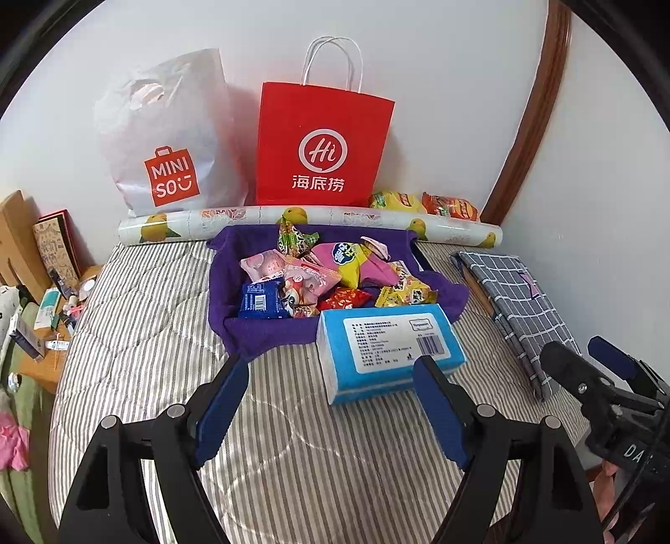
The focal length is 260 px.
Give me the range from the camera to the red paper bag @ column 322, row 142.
approximately 15.2 inches

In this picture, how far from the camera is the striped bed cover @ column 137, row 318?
approximately 11.1 inches

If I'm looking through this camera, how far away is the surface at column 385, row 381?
approximately 9.5 inches

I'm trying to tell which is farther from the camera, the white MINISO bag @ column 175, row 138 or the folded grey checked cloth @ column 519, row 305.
the folded grey checked cloth

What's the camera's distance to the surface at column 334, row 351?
approximately 9.5 inches

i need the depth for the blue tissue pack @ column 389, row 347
approximately 10.0 inches

